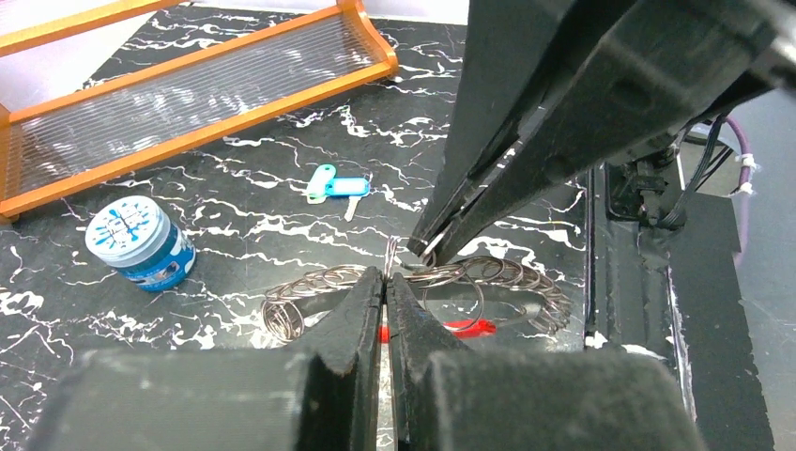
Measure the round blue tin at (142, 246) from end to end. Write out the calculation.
Actual span ≈ 9.1 cm
Opposite edges: (104, 208), (178, 283)
Apparent span = sqrt((178 - 104)^2 + (283 - 208)^2) = 105 px
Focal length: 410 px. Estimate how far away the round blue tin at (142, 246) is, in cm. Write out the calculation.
Distance = focal length * actual span / apparent span = 410 * 9.1 / 105 = 35.5 cm
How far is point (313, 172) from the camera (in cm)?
45.8
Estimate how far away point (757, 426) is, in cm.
29.0
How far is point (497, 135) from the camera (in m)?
0.116
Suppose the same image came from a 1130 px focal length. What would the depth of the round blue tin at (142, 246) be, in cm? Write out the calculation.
Distance = focal length * actual span / apparent span = 1130 * 9.1 / 105 = 97.9 cm
